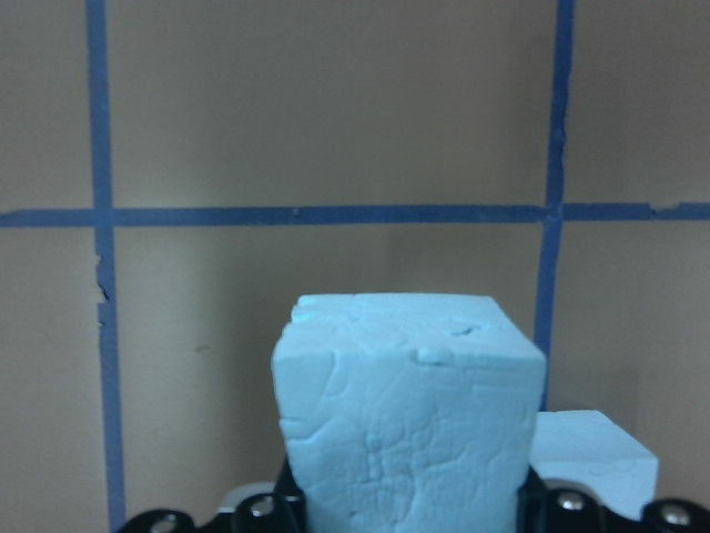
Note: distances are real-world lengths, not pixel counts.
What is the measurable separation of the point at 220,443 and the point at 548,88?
26.5 centimetres

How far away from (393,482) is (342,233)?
0.577ft

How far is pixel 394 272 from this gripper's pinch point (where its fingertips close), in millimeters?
135

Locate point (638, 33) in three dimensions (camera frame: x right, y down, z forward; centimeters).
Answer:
(14.9, -12.4, 27.1)

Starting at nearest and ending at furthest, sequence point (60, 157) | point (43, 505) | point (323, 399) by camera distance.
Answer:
point (323, 399) < point (60, 157) < point (43, 505)

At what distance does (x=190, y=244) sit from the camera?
0.276m

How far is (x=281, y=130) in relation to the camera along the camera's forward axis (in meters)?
0.271

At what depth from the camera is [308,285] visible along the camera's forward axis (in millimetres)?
282

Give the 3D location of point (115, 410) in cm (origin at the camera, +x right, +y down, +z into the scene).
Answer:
(-13.5, 7.9, 28.6)

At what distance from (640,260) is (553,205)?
6.0 centimetres

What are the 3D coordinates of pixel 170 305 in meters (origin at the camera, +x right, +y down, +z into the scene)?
(-0.102, 0.020, 0.280)

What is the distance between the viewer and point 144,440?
11.39 inches

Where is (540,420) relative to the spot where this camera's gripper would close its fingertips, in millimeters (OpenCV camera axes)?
(89, 27, 125)

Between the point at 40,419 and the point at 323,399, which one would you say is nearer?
the point at 323,399

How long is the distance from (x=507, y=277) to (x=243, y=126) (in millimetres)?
164

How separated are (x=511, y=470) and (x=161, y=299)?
0.217m

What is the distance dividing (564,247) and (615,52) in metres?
0.106

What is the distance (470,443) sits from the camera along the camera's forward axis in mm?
116

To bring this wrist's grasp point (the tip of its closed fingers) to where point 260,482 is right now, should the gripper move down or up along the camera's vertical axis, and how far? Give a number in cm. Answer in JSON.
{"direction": "down", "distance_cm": 6.5}

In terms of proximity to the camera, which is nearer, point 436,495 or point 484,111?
point 436,495

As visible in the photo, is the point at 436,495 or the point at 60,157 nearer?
the point at 436,495

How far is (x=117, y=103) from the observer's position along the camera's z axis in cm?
26.5

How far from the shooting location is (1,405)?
0.283m

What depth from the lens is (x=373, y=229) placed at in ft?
0.917

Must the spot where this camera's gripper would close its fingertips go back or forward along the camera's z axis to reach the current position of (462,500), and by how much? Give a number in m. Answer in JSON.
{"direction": "back", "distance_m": 0.042}

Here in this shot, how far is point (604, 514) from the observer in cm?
11.1

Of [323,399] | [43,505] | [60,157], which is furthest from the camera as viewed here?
[43,505]
